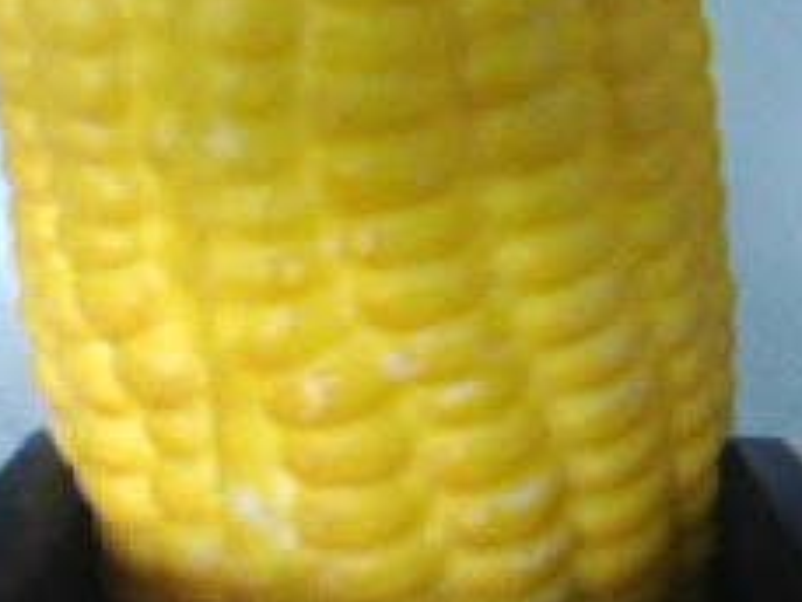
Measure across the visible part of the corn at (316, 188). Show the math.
Real size ≈ 4.2 cm
Endpoints: (14, 213), (716, 157)
Apparent size = √((716 − 14)² + (213 − 157)²) = 704 px
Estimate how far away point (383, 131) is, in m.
0.093
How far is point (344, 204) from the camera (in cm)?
9.4
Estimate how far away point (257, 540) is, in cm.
10.2
